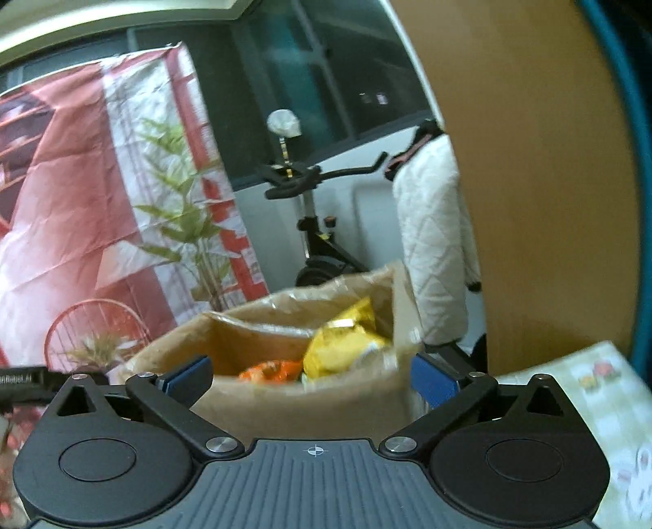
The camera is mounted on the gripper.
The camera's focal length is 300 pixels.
- At what distance from the camera does point (x=238, y=394) appear? [cm]
- 18.5 centimetres
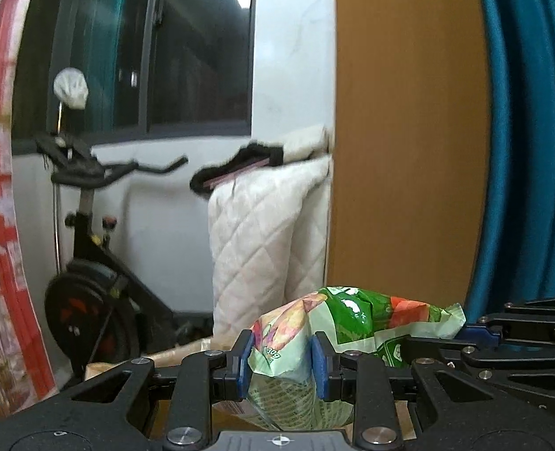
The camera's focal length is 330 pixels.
- At what distance from the camera does point (x=61, y=433) appear? [cm]
- 4.9 centimetres
